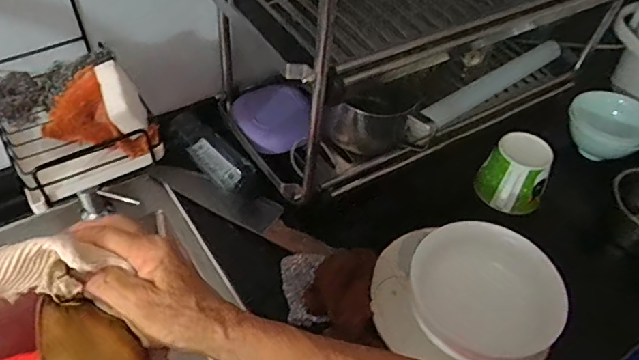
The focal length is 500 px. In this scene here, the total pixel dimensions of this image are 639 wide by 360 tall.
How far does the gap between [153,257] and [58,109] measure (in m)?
0.249

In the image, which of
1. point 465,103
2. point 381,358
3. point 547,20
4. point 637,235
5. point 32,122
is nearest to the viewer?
point 381,358

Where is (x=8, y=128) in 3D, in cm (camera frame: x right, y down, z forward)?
(-31.0, -5.1, 49.9)

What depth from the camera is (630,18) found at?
876 mm

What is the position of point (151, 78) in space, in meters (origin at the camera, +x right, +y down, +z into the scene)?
(-0.230, -0.138, 0.690)

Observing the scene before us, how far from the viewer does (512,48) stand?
89.9 centimetres

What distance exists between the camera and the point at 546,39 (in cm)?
87.6

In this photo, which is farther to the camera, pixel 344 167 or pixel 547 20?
pixel 547 20

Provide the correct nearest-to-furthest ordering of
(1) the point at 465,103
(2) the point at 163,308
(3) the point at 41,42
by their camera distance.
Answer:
1. (2) the point at 163,308
2. (3) the point at 41,42
3. (1) the point at 465,103

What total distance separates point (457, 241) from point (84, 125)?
1.436 feet

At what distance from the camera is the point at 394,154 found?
708 mm

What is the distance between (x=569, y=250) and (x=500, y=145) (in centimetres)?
19.7

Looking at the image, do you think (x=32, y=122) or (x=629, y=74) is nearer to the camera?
(x=32, y=122)

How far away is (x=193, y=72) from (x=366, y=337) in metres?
0.422

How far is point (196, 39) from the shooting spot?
0.671 metres

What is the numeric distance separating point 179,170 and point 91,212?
0.127 metres

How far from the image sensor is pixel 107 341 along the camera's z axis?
31.4cm

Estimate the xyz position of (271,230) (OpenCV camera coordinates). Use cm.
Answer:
(-6.2, 6.5, 64.4)

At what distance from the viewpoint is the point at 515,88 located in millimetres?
826

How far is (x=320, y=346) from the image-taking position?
13.87 inches

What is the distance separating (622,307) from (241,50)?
0.708m

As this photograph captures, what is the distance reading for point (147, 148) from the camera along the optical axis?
0.506 metres
